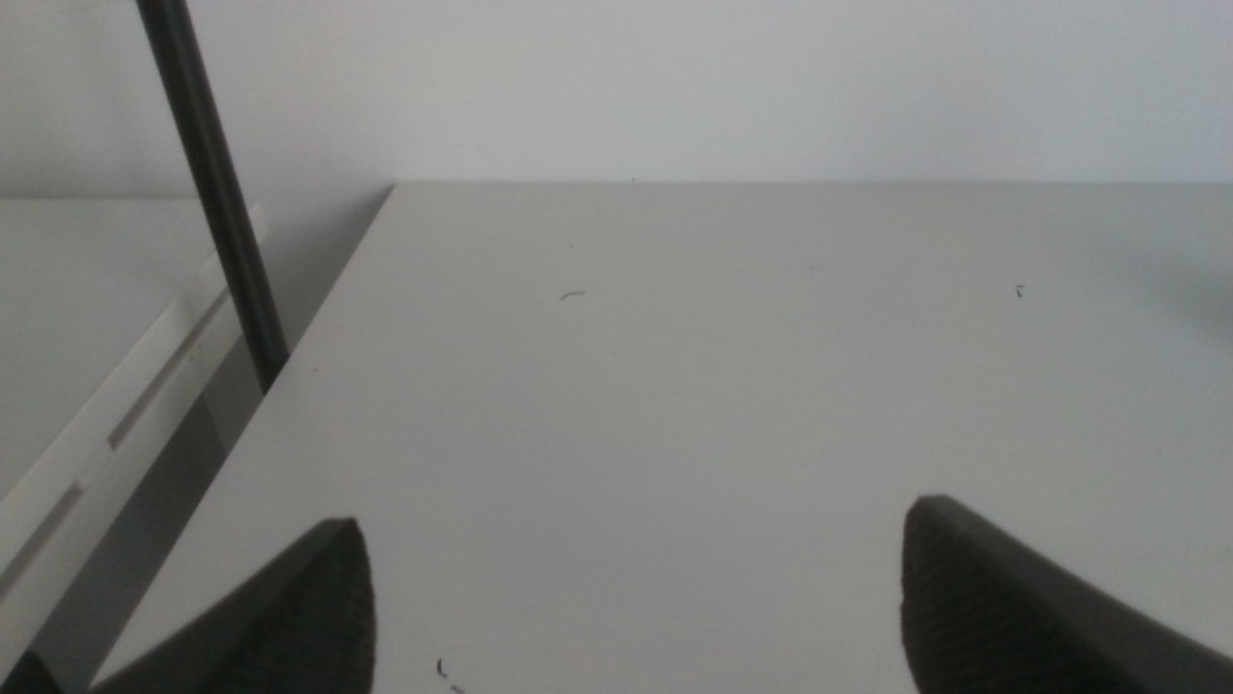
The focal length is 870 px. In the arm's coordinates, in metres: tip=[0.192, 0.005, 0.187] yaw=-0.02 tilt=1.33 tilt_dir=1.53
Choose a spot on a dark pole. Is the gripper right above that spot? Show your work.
Dark pole: at (212, 184)
Going straight down, the gripper lands: below the picture
Offset right in the picture: about -0.188 m
Offset up in the picture: about 0.307 m
Picture right, in the arm's axes = (cos(yaw), sin(yaw)) = (cos(-0.02), sin(-0.02)) = (1.000, -0.020)
Picture up, in the arm's axes = (-sin(yaw), cos(yaw)) = (0.020, 1.000)
Move = offset right * picture right + offset up * picture up = -0.188 * (1.000, -0.020) + 0.307 * (0.020, 1.000) = (-0.182, 0.311) m
Target = tip + move = (0.192, 0.005) + (-0.182, 0.311) = (0.010, 0.316) m
Distance to move = sqrt((-0.182)^2 + 0.311^2) = 0.360 m
Lined up (within 0.02 m)? 0.360 >= 0.02, so no
